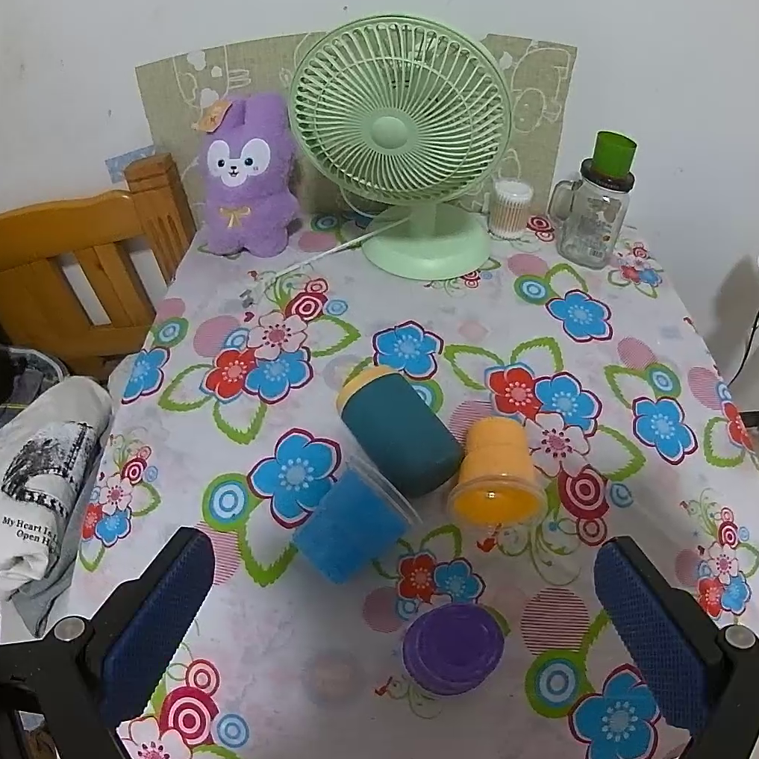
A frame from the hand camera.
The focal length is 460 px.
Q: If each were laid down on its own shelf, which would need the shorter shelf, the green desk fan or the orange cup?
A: the orange cup
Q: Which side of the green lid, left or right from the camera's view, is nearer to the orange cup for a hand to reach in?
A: left
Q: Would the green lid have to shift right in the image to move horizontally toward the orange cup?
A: no
